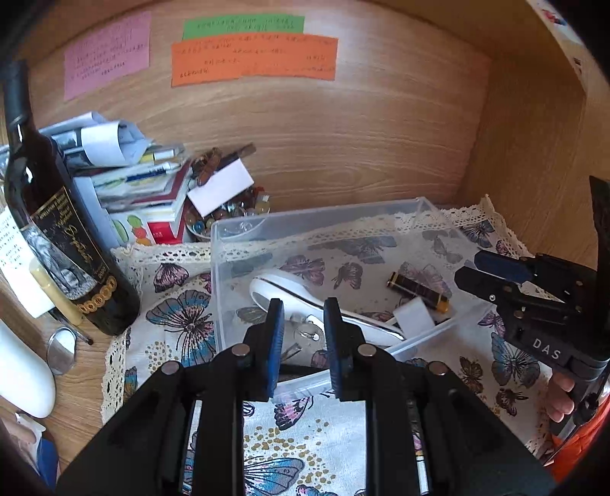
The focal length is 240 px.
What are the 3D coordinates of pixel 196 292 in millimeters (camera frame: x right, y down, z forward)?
(-115, 49, 227)

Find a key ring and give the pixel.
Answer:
(307, 335)

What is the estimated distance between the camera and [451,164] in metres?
0.383

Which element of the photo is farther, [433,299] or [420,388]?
[433,299]

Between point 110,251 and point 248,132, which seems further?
point 248,132

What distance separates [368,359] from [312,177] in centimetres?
31.1

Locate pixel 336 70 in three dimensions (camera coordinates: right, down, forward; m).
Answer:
(0.040, -0.232, 0.243)

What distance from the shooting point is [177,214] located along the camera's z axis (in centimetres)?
22.6

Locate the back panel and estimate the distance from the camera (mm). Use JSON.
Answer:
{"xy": [267, 118], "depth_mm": 271}

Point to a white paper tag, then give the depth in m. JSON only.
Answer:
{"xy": [413, 316], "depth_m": 0.184}

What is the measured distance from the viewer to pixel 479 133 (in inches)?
13.11

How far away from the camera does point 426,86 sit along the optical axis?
272mm

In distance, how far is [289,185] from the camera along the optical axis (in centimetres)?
34.6

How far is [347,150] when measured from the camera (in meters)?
0.330

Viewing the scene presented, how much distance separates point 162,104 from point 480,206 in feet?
1.823

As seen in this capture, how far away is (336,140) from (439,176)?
240 millimetres

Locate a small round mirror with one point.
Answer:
(61, 349)

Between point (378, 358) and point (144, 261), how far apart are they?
0.255 metres

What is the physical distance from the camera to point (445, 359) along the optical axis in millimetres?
187

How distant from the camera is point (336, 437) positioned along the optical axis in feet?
0.452
